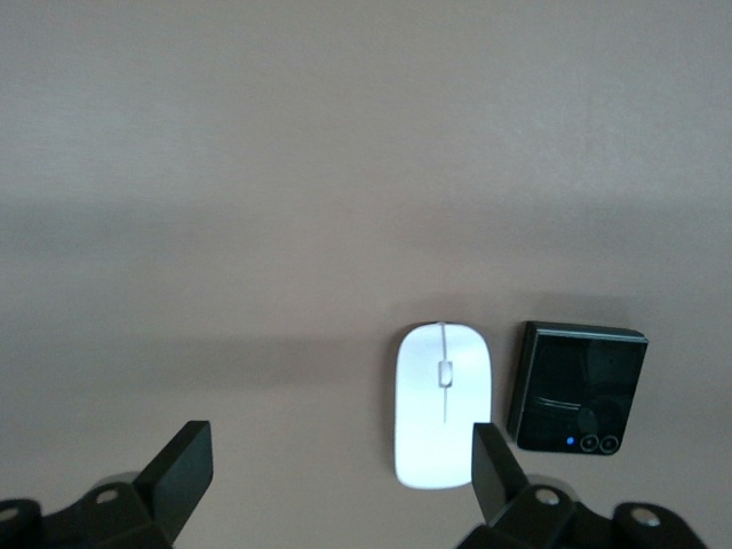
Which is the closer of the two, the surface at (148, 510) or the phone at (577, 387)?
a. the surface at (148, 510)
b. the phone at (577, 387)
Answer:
a. the surface at (148, 510)
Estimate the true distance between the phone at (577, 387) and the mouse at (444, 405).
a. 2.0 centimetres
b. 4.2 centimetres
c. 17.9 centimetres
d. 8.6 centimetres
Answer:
d. 8.6 centimetres
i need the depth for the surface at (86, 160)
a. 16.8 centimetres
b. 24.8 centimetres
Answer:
b. 24.8 centimetres
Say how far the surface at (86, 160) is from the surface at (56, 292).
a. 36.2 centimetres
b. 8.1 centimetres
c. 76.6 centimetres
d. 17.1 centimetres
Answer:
b. 8.1 centimetres
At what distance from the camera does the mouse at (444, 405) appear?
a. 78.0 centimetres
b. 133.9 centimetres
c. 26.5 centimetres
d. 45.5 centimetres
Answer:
c. 26.5 centimetres
